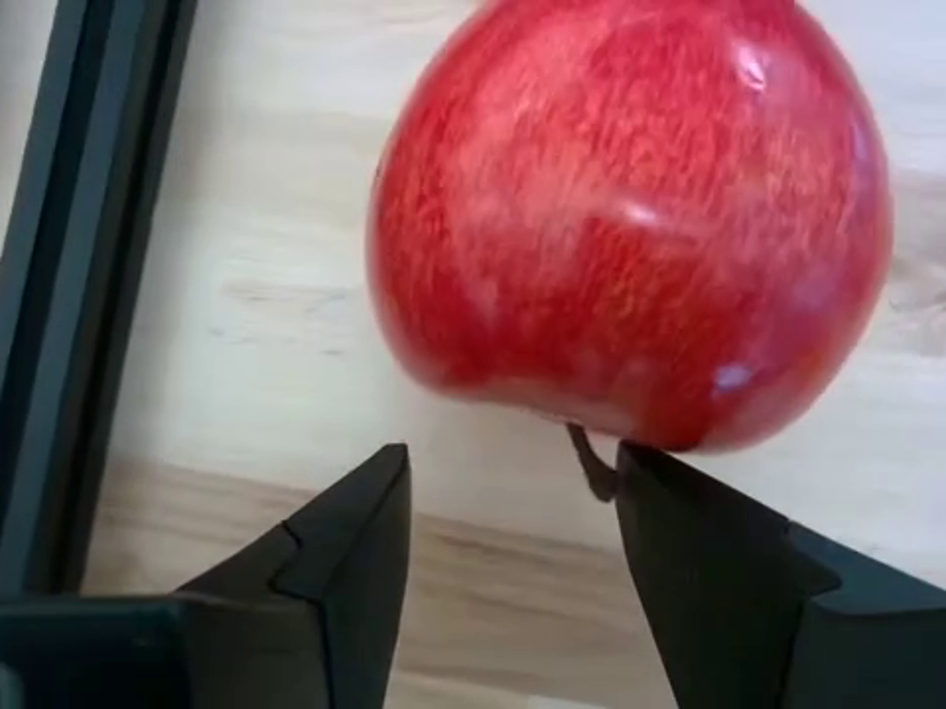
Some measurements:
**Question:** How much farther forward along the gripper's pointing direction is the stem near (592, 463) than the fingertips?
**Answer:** Approximately 3.4 centimetres.

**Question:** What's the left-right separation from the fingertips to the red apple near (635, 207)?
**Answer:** About 1.2 centimetres to the right, I think.

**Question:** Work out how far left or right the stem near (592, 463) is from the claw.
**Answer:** Just about 2.2 centimetres to the right.

